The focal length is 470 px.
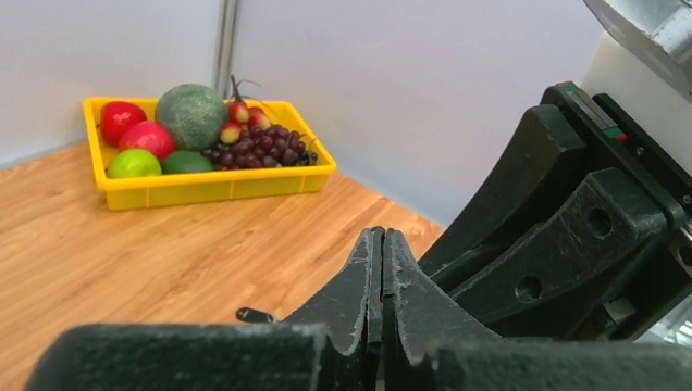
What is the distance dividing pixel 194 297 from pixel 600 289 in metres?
0.56

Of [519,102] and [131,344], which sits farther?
[519,102]

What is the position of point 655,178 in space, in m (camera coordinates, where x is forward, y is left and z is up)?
(0.131, -0.091, 0.005)

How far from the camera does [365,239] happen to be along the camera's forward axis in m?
0.13

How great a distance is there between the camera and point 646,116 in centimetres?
13.5

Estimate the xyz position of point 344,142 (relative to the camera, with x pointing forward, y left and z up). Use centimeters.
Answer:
(99.0, 0.2, 11.1)

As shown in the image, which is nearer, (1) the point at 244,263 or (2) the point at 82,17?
(1) the point at 244,263

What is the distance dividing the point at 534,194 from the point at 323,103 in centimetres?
86.1

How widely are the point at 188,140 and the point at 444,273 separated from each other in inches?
27.73

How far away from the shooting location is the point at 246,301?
25.01 inches

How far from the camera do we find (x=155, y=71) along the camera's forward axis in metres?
0.92

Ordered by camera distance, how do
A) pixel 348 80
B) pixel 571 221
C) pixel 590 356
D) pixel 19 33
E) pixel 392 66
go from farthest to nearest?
1. pixel 348 80
2. pixel 392 66
3. pixel 19 33
4. pixel 571 221
5. pixel 590 356

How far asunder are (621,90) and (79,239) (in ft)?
2.24

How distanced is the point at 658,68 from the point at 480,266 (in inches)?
3.25

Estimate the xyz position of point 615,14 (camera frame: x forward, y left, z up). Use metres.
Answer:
(0.105, -0.064, 0.043)

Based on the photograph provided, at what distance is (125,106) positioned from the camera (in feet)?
2.66

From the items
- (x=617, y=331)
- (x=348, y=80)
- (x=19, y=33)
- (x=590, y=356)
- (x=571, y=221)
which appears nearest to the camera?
(x=590, y=356)

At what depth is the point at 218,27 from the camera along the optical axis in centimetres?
100.3

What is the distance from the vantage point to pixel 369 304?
3.45 inches

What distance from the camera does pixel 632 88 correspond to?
13.7cm

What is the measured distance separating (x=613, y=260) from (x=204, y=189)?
0.69 meters

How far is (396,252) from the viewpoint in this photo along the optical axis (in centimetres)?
11.9

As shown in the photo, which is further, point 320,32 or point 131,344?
point 320,32
